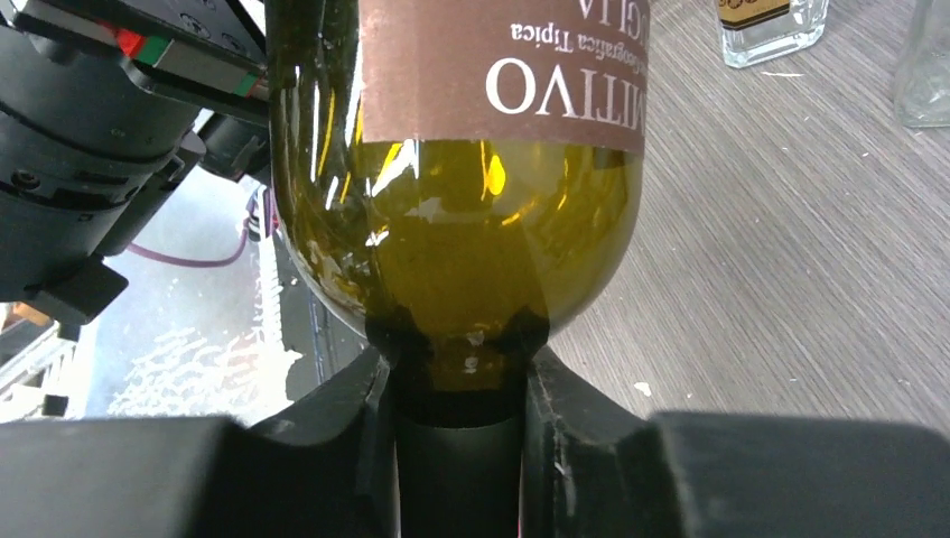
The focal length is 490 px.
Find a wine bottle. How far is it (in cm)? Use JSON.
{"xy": [456, 122], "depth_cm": 7.4}
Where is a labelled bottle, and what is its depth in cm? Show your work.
Pixel: (770, 28)
Edges: (719, 34), (821, 34)
Size in the image = 821 - 719 = 102 px
True size ≈ 6.8 cm
Distance = focal length · true size / size in the image = 490 · 6.8 / 102 = 32.7 cm
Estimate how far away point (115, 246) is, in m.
0.23
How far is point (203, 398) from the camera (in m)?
0.52
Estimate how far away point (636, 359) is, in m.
0.32
